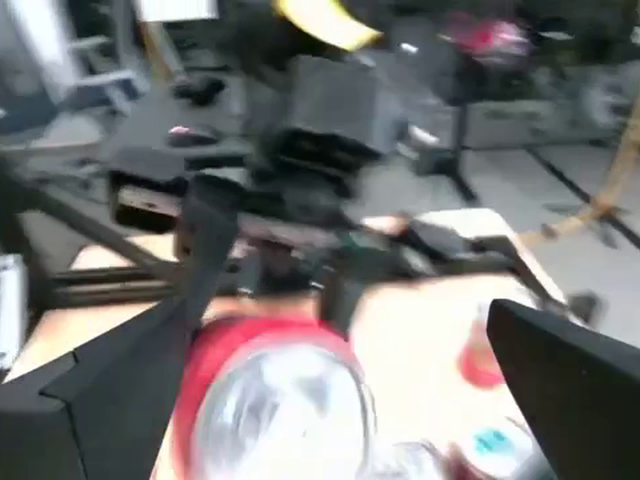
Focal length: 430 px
Question: What's the depth to the surface at (355, 72), in centimeters? Reply in plain English.
Answer: It's 18.0 cm away.

Question: If you measured from the camera, would the surface at (266, 276) or the surface at (122, 128) be closer? Reply in plain English.
Answer: The surface at (266, 276).

Question: Now find how far the surface at (596, 110) is from the surface at (598, 375). I need it in centimeters. Reply in plain English.
Answer: It comes to 353.7 cm.

